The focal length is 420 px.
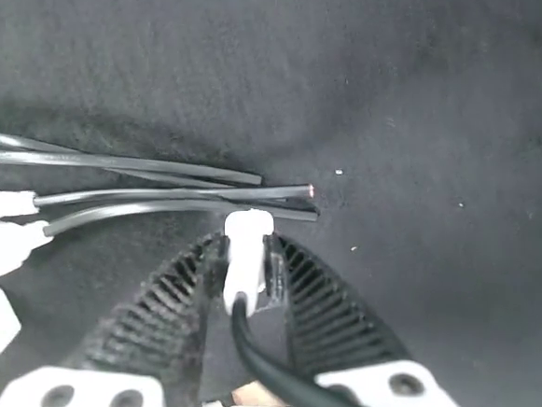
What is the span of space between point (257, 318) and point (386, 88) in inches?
4.89

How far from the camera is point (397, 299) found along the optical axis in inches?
8.26

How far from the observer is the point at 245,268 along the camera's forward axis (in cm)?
12.2

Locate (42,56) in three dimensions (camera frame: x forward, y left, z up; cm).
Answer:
(17.2, 9.4, 6.0)

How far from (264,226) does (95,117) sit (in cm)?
9.7

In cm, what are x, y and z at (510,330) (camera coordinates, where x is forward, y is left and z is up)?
(21.4, -11.9, -6.3)

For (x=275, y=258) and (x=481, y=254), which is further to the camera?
(x=481, y=254)

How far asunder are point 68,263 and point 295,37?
0.15m

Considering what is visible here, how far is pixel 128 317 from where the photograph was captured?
9.2 centimetres

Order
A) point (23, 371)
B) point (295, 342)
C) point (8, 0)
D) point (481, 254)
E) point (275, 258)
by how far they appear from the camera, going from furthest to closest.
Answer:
point (23, 371) → point (481, 254) → point (8, 0) → point (275, 258) → point (295, 342)

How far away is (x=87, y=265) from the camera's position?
20.9 cm

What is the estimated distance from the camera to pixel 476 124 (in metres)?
0.18

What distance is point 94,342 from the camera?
0.283 ft

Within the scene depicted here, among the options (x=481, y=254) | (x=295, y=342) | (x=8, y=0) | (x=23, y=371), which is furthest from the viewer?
(x=23, y=371)

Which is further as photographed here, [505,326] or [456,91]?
[505,326]

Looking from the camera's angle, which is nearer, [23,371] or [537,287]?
[537,287]

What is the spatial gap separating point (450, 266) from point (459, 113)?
0.07 meters

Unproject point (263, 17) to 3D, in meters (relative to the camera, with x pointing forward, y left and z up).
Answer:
(0.163, 0.003, 0.073)

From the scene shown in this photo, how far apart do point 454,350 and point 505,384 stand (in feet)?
0.12

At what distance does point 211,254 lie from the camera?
118 mm

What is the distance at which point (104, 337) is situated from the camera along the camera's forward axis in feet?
0.29

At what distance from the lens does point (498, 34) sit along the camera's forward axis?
0.534 feet

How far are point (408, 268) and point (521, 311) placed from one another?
0.06 meters
